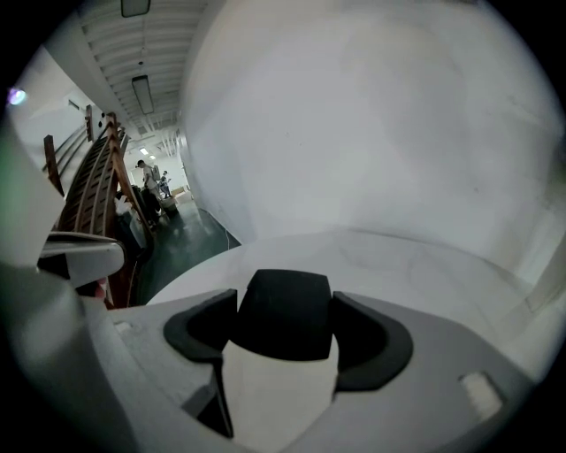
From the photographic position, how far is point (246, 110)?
0.484 metres

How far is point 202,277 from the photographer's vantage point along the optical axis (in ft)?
0.675

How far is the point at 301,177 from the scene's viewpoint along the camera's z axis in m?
0.444

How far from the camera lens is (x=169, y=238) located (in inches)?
73.36

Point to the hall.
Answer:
[150,180]

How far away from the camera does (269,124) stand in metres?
0.435

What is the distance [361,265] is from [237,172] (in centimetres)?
84.4

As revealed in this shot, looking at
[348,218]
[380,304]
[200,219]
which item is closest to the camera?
[380,304]

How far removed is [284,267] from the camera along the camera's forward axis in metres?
0.212

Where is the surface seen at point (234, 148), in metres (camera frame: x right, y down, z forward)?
(-0.298, -0.464, 0.697)

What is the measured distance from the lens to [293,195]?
1.684 ft

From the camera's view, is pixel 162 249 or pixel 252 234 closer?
pixel 252 234

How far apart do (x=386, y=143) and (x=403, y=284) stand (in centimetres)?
27.6

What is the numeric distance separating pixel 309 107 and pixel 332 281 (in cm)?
43.3

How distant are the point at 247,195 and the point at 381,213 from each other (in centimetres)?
73.5

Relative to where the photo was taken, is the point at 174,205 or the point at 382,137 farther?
the point at 174,205

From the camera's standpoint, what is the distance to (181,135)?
184.7cm

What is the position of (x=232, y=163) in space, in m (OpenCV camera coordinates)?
(-0.349, -0.418, 0.800)
